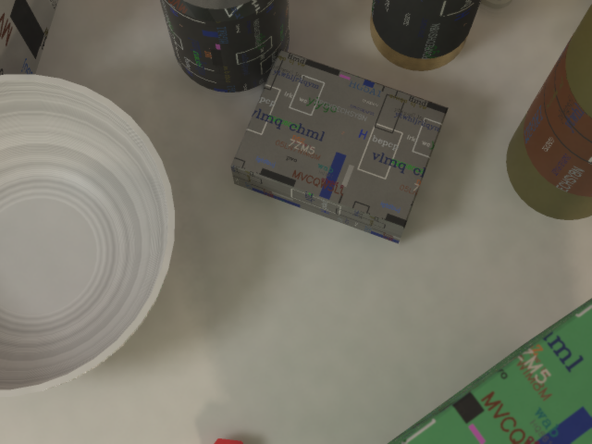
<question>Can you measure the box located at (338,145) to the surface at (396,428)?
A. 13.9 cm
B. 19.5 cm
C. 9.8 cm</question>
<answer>A</answer>
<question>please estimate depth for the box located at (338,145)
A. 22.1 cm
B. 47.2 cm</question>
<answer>B</answer>
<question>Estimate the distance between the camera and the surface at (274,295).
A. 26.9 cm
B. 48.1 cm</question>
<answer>B</answer>
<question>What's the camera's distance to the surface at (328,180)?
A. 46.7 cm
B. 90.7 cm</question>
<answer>A</answer>
